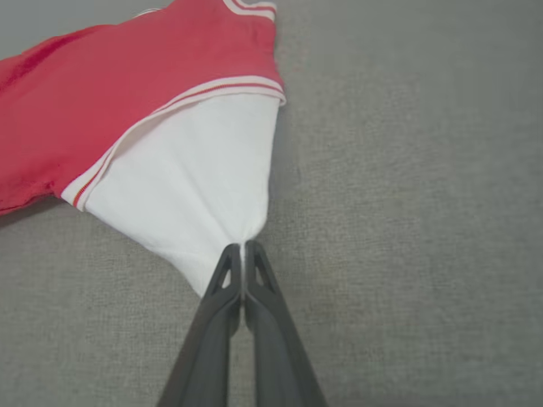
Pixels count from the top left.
Could you check which is nearer to the camera, the white panel at 193,187 or point 383,101? Tell me briefly. Answer: The white panel at 193,187 is closer to the camera.
So how far away from us is point 69,323 in this picture in metres? Tell me briefly. Answer: 0.146 m, roughly.
Point 293,354 — depth in metres? Tell me briefly. Answer: 0.059 m or so.
Tell me the distance from the viewpoint to point 30,58. Answer in metres. Tell me briefly. Answer: Around 0.268 m.
